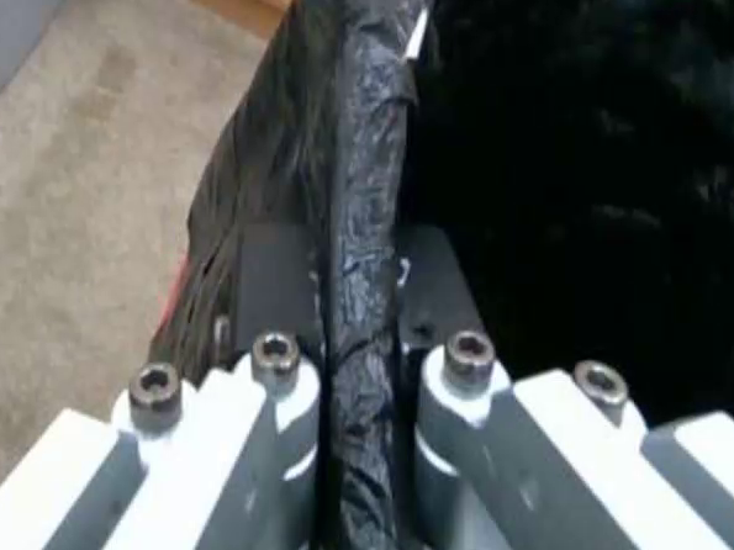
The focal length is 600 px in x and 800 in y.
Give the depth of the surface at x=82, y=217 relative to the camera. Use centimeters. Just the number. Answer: 61.1
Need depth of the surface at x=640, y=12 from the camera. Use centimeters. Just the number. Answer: 20.1
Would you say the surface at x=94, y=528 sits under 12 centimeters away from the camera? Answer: Yes.
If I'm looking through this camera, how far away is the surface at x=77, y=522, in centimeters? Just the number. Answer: 6.8
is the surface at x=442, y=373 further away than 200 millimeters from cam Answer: No.
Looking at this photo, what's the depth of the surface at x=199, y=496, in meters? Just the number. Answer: 0.067
